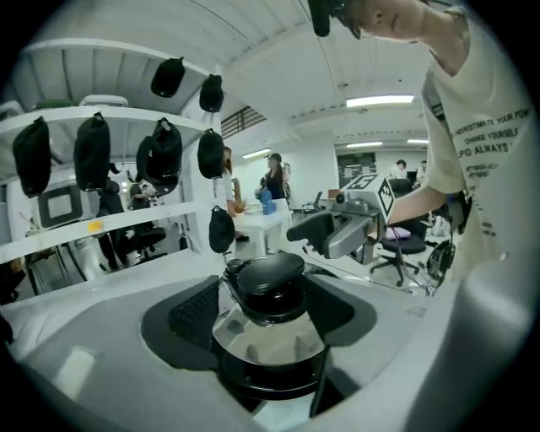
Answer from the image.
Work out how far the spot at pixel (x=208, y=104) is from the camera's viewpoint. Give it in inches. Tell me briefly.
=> Looking through the camera, the spot at pixel (x=208, y=104) is about 21 inches away.
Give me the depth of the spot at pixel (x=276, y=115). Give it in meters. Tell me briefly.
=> The range from the camera to the spot at pixel (x=276, y=115) is 2.35 meters.
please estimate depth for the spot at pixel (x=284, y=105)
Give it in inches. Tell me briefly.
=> From the lens, the spot at pixel (x=284, y=105) is about 88 inches away.
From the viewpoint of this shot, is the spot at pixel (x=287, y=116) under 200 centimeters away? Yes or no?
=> no
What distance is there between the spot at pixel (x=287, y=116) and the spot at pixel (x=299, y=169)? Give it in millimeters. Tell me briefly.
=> The spot at pixel (x=287, y=116) and the spot at pixel (x=299, y=169) are 1812 millimeters apart.
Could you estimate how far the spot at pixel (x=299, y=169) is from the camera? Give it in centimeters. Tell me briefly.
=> Looking through the camera, the spot at pixel (x=299, y=169) is about 412 centimeters away.
